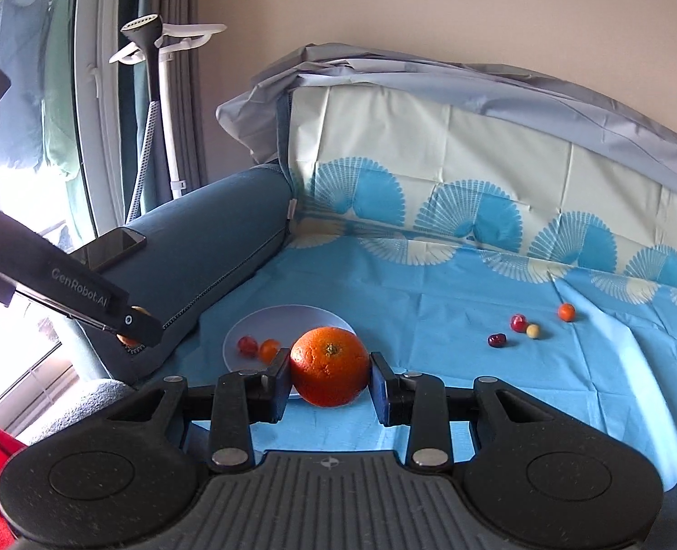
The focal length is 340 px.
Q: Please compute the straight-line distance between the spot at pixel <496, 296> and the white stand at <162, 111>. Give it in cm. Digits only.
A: 99.0
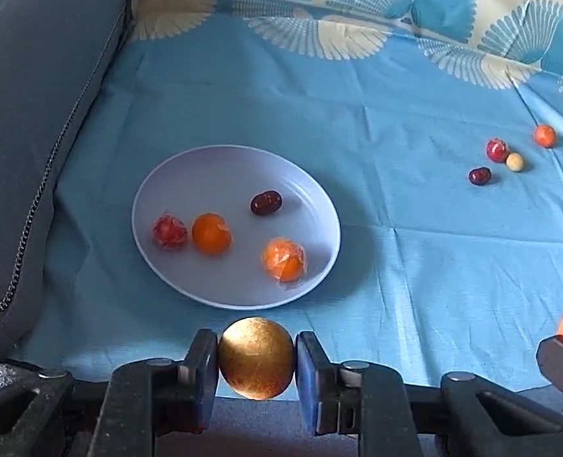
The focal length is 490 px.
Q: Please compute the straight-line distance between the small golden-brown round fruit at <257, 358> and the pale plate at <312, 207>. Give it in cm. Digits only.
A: 37.2
